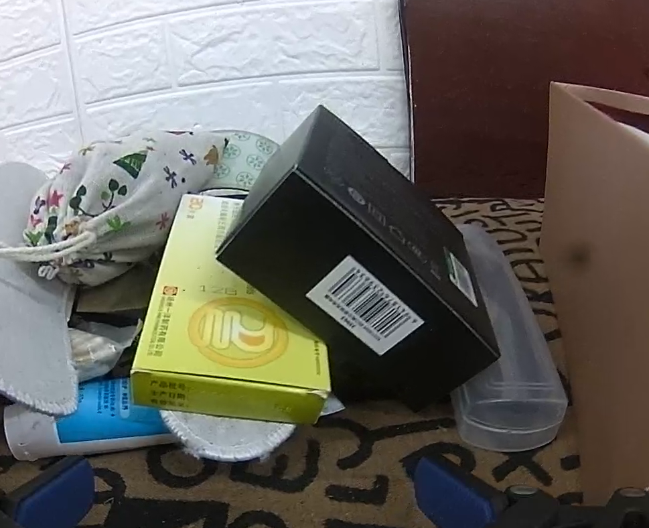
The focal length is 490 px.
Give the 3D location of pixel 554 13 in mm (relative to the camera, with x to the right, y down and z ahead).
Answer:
(216, -236, 384)

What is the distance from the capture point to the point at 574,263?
217mm

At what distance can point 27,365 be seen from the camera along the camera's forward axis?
0.478 feet

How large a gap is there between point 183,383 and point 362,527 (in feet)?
0.236

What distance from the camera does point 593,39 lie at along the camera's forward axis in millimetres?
389

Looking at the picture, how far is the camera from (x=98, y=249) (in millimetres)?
193

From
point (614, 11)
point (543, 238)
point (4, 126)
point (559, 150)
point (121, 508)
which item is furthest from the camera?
point (4, 126)

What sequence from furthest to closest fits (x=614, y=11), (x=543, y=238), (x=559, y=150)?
(x=614, y=11)
(x=543, y=238)
(x=559, y=150)

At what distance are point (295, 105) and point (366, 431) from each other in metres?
0.339

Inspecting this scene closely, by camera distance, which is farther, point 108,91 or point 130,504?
point 108,91

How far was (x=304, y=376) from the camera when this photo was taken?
0.506 ft

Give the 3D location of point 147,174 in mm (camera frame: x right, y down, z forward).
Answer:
(-77, -42, 210)

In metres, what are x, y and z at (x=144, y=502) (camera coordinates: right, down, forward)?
(-0.059, 0.079, 0.144)

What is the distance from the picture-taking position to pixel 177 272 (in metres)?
0.181

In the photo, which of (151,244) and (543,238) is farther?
(543,238)

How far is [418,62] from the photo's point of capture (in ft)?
1.364

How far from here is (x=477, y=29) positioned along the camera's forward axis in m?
0.398

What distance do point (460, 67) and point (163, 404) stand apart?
0.388 m

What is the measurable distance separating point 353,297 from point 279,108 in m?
0.326

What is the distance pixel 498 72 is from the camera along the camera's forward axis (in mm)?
412

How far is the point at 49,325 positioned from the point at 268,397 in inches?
3.75

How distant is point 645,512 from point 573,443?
107 mm

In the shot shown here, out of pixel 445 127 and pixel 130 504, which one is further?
pixel 445 127
